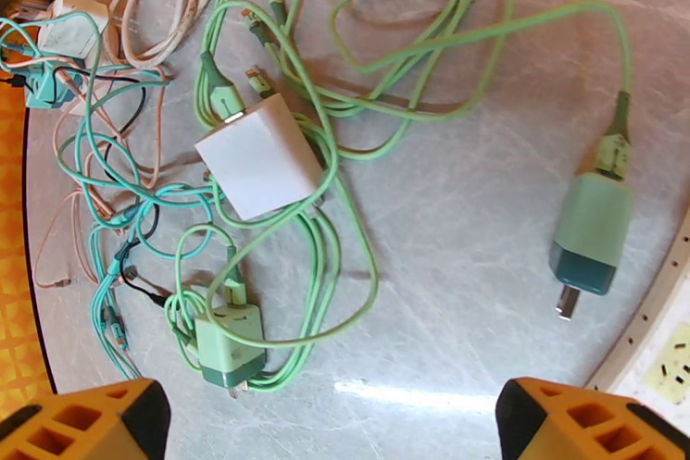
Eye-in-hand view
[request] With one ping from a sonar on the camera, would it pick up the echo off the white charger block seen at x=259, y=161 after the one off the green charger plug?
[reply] yes
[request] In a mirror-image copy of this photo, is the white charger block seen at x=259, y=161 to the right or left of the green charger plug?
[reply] right
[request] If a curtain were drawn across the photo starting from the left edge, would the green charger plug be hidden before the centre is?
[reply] no
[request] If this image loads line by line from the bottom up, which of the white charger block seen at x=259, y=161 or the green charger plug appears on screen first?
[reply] the green charger plug
